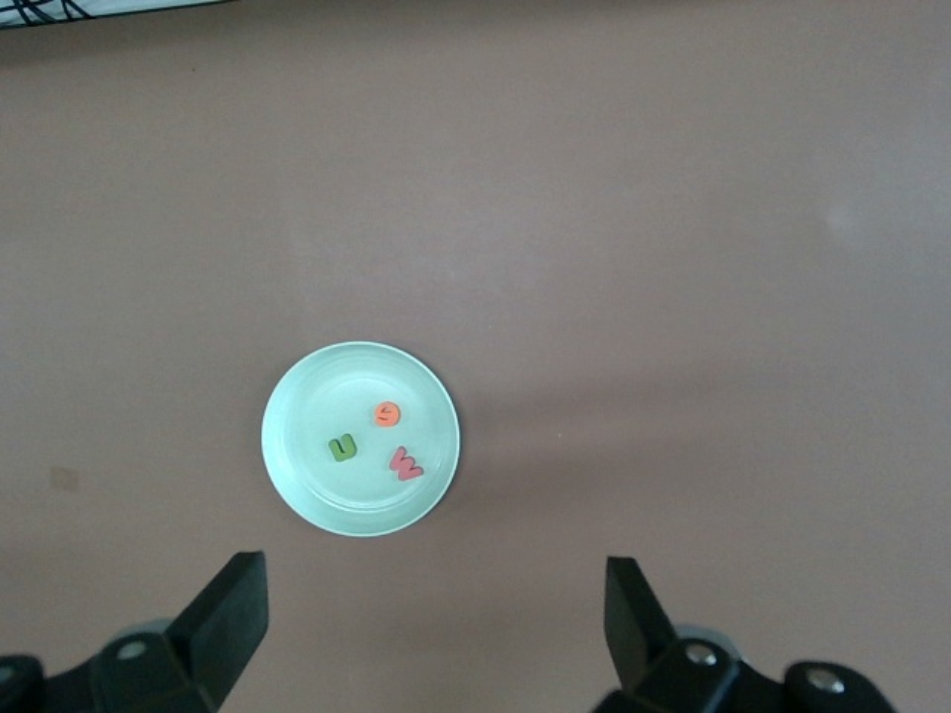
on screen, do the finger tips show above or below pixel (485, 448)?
below

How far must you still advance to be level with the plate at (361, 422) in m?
about 0.426 m

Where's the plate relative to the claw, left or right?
left

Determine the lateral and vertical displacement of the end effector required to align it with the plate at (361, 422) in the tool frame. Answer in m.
left: 0.106 m and down: 0.055 m

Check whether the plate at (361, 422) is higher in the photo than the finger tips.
yes

